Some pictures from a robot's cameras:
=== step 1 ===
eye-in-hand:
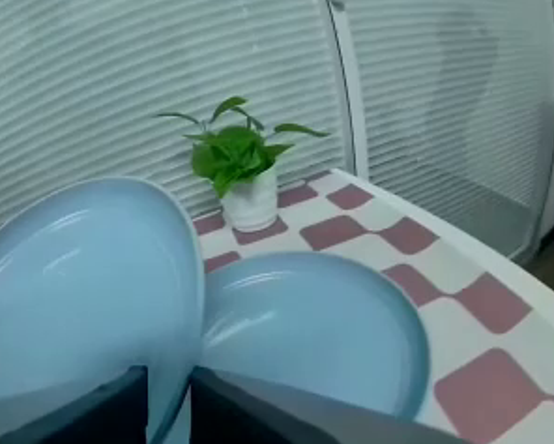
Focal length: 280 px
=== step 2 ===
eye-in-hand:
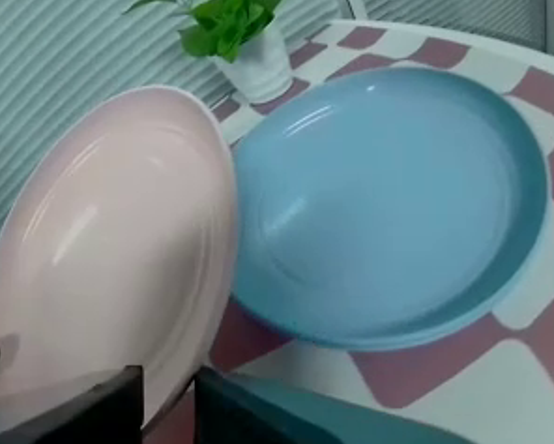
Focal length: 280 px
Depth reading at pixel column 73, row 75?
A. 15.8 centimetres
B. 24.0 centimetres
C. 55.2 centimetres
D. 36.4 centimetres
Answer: D
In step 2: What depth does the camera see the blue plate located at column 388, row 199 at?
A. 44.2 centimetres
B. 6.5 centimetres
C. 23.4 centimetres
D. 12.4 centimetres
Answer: C
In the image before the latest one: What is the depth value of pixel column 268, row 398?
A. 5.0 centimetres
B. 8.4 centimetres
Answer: B
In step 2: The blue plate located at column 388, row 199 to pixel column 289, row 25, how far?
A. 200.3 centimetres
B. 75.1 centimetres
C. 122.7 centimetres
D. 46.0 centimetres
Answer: D
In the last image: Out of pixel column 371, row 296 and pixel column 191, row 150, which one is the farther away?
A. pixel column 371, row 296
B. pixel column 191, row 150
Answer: A
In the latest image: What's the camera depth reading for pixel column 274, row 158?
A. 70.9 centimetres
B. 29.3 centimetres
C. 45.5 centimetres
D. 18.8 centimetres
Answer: B
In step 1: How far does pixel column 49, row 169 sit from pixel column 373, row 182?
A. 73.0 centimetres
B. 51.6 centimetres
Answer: A
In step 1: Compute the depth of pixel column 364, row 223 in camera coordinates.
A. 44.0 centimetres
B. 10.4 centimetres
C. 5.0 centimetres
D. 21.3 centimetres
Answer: A
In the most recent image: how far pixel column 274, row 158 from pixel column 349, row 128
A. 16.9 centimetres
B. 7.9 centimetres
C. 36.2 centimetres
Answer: B
